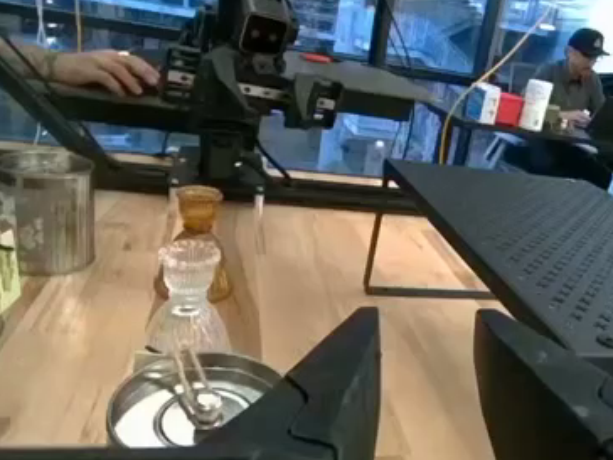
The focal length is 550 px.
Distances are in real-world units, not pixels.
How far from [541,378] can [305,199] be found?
0.719m

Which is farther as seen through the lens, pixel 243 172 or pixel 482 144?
pixel 482 144

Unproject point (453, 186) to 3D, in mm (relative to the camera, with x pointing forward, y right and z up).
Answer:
(441, 123, 36)

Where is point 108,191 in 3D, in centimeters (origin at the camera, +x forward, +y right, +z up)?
(73.2, -24.9, 4.9)

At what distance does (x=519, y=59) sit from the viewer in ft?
9.920

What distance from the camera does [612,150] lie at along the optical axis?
238.6 cm

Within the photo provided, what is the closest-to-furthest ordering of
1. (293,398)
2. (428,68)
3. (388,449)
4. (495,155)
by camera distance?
(293,398) → (388,449) → (495,155) → (428,68)

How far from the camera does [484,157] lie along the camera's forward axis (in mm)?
2729

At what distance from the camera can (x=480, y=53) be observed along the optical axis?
294.4 cm

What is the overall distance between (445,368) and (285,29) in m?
0.370

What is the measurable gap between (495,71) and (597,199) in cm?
268.0

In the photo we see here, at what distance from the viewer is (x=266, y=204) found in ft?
2.493

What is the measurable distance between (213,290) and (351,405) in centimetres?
45.4

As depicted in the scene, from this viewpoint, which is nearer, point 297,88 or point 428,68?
point 297,88

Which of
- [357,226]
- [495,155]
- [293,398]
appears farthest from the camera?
[495,155]

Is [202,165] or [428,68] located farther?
[428,68]

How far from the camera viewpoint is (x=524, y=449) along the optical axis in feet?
0.246

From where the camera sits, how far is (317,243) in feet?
2.144

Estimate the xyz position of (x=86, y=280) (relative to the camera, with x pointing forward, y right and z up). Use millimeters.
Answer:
(512, -193, -45)

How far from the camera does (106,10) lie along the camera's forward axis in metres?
2.729

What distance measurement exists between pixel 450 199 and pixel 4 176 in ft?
1.216

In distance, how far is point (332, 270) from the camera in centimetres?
58.9

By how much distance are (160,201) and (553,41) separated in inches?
117.43
